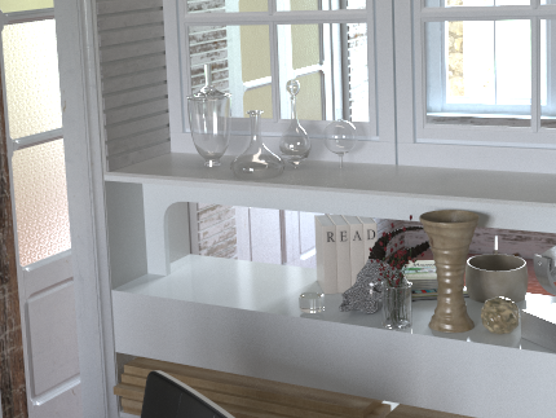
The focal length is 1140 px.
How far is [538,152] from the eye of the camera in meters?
2.99

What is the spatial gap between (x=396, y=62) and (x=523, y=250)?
12.4 ft

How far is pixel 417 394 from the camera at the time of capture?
115 inches

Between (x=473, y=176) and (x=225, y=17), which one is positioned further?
(x=225, y=17)

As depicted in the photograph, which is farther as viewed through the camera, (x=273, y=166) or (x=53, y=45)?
(x=53, y=45)

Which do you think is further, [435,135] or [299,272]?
[299,272]

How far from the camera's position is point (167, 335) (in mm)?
3254

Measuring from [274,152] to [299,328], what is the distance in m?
0.56

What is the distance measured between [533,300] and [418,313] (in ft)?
1.04

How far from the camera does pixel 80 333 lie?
3399mm

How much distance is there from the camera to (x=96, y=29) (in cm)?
314

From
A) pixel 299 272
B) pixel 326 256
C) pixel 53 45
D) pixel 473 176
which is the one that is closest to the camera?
pixel 473 176

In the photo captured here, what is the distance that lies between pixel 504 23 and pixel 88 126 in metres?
1.15

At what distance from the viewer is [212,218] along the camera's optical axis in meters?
5.01

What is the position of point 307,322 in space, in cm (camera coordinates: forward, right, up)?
(303, 7, -29)

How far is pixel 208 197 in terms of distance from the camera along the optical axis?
130 inches

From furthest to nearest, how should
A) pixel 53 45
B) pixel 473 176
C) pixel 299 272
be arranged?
pixel 53 45, pixel 299 272, pixel 473 176

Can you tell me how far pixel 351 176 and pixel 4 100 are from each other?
55.0 inches

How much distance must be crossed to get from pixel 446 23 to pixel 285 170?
1.89ft

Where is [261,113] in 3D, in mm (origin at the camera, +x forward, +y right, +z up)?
(3057, -44, 255)

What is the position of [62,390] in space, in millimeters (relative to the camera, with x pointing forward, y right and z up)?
(4255, -803, -677)

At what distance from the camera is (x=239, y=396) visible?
319 cm

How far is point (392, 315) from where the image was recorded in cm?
292
